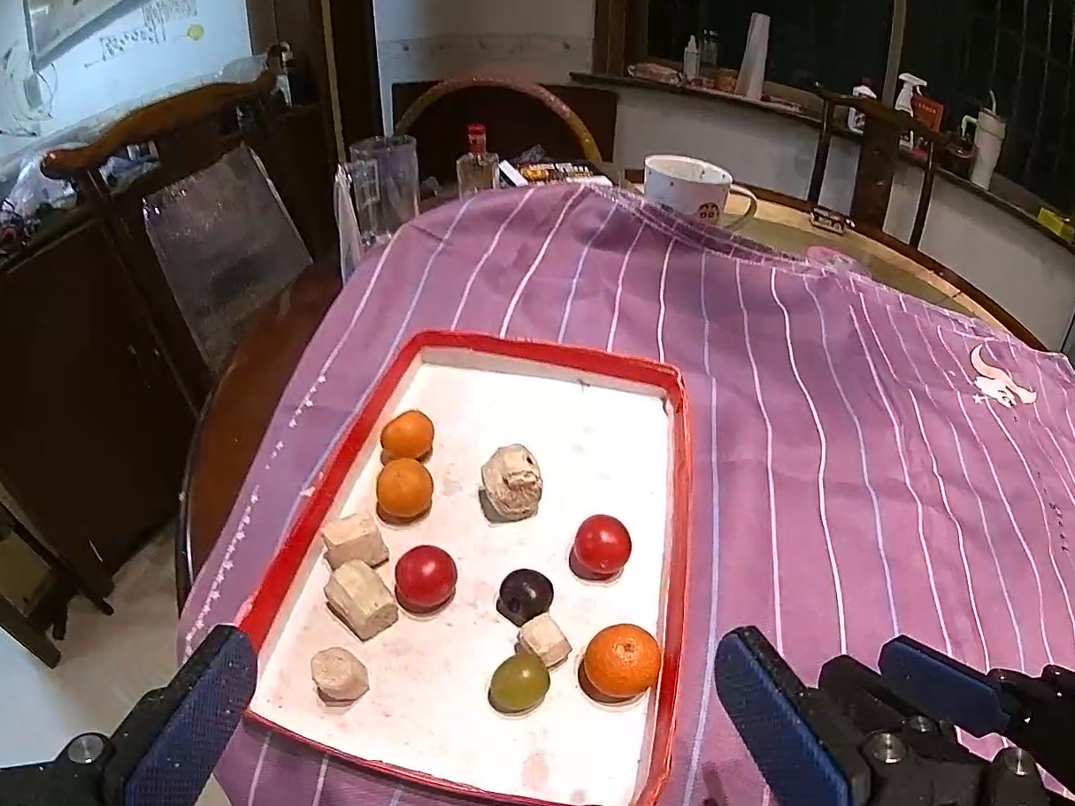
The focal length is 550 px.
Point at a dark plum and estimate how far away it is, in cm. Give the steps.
Pixel: (525, 593)
Opposite edges: (504, 616), (544, 576)
Apparent size = sqrt((544 - 504)^2 + (616 - 576)^2) = 57 px
Actual size ≈ 2.9 cm
Depth = focal length * actual size / apparent size = 550 * 2.9 / 57 = 28.0 cm
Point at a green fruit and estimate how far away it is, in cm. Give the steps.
Pixel: (518, 683)
Opposite edges: (490, 683), (549, 683)
Apparent size = 549 - 490 = 59 px
Actual size ≈ 2.6 cm
Depth = focal length * actual size / apparent size = 550 * 2.6 / 59 = 24.2 cm
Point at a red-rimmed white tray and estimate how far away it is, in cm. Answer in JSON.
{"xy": [678, 548], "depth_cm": 27.8}
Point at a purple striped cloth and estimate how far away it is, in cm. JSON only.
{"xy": [844, 495], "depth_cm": 32.1}
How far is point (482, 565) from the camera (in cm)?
29.7
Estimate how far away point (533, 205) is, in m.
0.490
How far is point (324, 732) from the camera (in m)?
0.234
